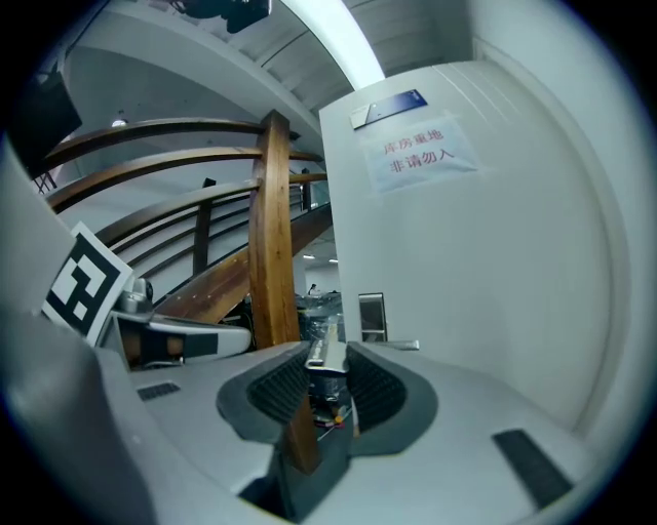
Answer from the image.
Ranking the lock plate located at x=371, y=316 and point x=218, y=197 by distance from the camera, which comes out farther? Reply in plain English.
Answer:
Seen from the camera, of the lock plate located at x=371, y=316 and point x=218, y=197 the further one is point x=218, y=197.
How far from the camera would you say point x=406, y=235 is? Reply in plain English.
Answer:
Along the camera's viewing axis, point x=406, y=235 is 369 millimeters out.
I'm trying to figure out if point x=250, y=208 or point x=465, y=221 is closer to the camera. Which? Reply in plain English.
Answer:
Of point x=250, y=208 and point x=465, y=221, the lower depth value goes to point x=465, y=221.
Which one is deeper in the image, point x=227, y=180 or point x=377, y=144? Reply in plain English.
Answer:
Between point x=377, y=144 and point x=227, y=180, the greater distance from the camera belongs to point x=227, y=180.
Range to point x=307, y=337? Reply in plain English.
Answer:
Seen from the camera, point x=307, y=337 lies at a depth of 1020 millimeters.
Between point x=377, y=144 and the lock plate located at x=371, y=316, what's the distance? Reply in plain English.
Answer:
The distance separating point x=377, y=144 and the lock plate located at x=371, y=316 is roughly 530 millimeters.
